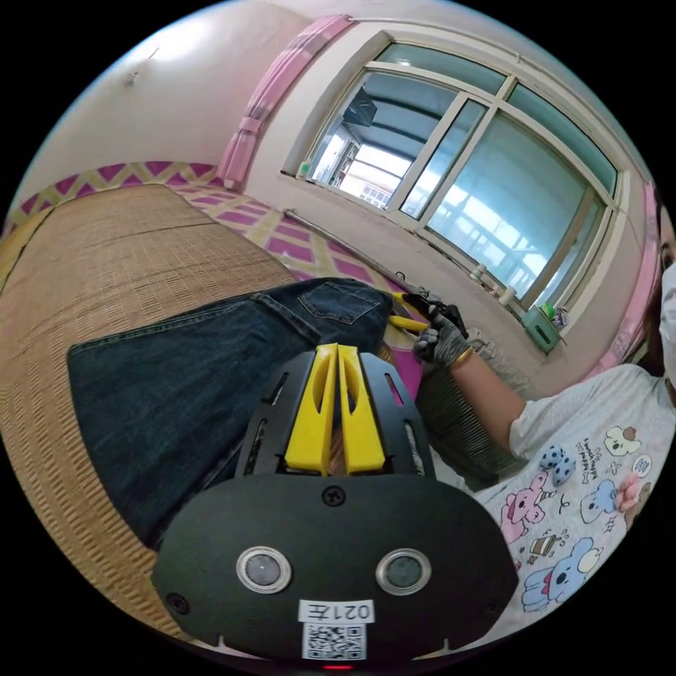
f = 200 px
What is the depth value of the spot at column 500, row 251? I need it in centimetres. ~103.2 cm
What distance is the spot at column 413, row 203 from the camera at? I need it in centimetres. ~114.7 cm
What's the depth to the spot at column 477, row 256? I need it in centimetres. ~112.0 cm
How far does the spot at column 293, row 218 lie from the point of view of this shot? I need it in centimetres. ~132.0 cm
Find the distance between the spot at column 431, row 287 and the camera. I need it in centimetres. ~118.5 cm
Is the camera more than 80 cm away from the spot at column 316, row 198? yes
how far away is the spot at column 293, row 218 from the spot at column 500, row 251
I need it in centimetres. ~153.5 cm
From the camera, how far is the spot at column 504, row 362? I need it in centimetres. ~108.9 cm
